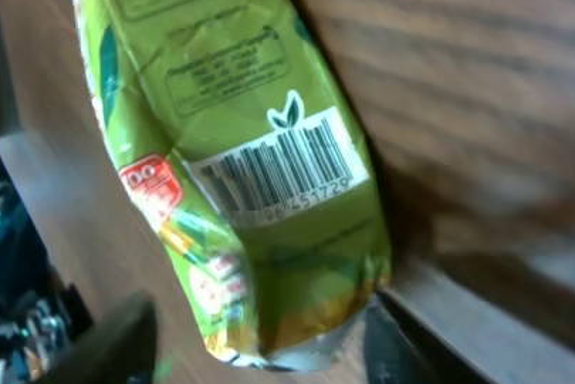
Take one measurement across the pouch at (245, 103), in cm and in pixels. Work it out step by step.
Physical size ≈ 5.2 cm
Edges: (116, 170), (325, 62)
Apparent size = √((325 - 116)² + (170 - 62)²) = 235 px
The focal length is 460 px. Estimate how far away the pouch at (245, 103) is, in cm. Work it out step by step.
Depth = focal length · physical size / apparent size = 460 · 5.2 / 235 = 10.2 cm
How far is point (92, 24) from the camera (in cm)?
10.0
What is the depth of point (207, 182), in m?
0.098
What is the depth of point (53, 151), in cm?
40.1
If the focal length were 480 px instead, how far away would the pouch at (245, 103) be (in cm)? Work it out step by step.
Depth = focal length · physical size / apparent size = 480 · 5.2 / 235 = 10.6 cm
